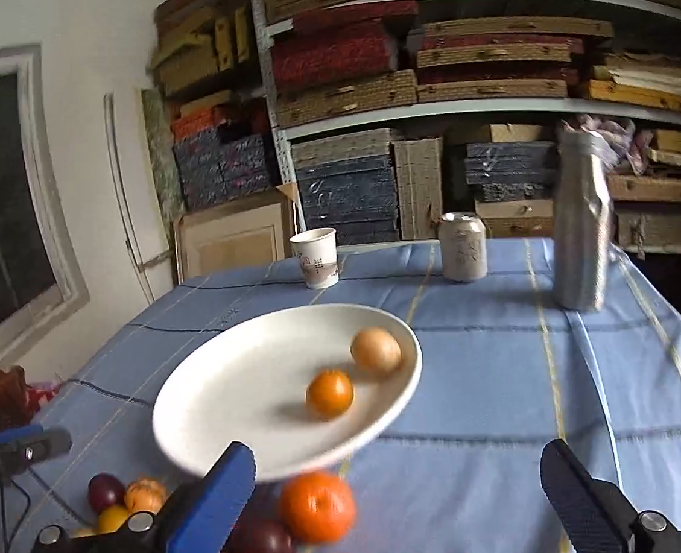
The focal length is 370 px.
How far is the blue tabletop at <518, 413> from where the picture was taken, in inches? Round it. 10
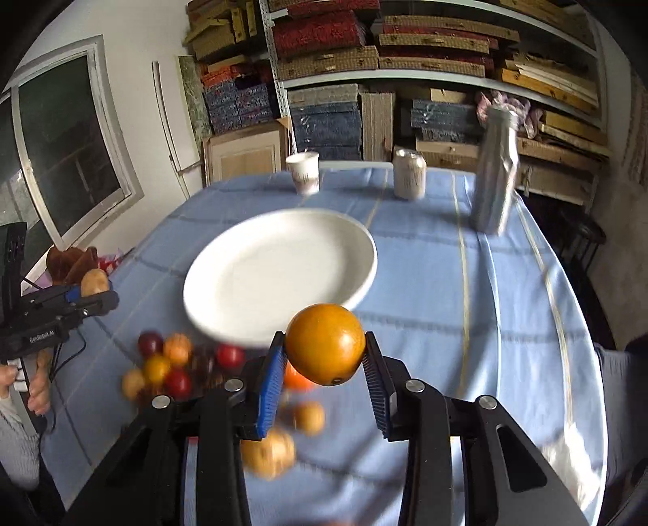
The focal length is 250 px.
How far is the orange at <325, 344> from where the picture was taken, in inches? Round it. 4
